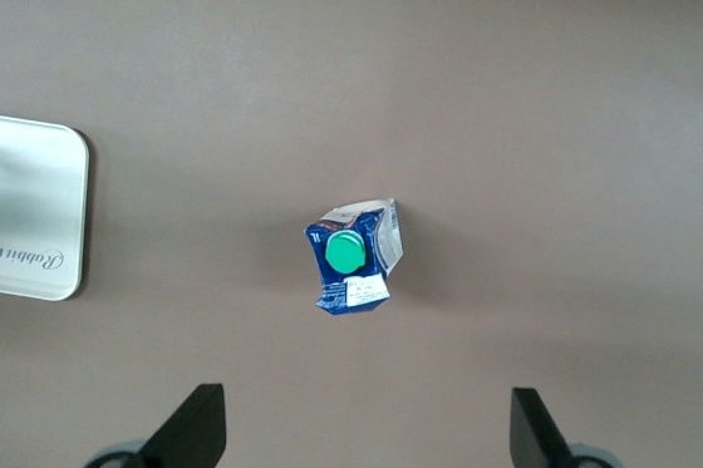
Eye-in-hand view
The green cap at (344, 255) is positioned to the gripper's left.
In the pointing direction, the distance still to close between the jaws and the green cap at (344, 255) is 9.7in.
